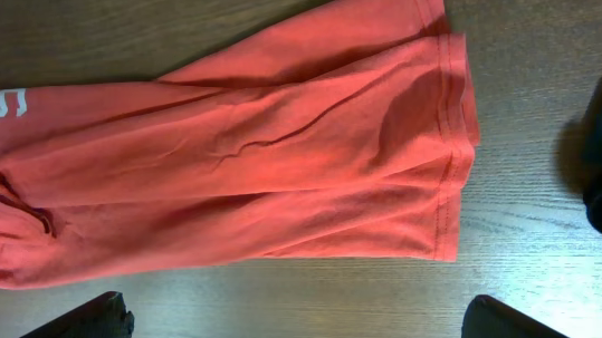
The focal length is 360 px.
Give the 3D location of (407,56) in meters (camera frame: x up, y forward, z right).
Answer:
(0.069, 0.223, 0.064)

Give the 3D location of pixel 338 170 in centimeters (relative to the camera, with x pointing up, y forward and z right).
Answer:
(-0.1, 24.5, 2.5)

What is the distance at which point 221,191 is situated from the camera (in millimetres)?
280

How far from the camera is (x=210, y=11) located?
0.26m

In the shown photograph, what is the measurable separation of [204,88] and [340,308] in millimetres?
216

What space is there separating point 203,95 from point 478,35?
0.19m

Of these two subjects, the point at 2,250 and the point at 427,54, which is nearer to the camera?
the point at 427,54

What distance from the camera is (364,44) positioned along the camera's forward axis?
233 millimetres

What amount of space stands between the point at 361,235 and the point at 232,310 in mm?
157

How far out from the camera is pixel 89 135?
296 millimetres

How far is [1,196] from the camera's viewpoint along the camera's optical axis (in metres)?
0.34

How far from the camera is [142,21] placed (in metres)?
0.28

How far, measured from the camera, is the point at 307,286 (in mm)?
317

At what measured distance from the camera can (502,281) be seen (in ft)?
0.90

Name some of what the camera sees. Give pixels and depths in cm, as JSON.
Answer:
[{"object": "hem", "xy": [455, 147], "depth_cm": 21.5}]

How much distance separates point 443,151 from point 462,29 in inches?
3.08

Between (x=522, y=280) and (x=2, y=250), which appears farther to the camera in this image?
(x=2, y=250)

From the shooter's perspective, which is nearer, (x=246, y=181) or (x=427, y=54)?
(x=427, y=54)
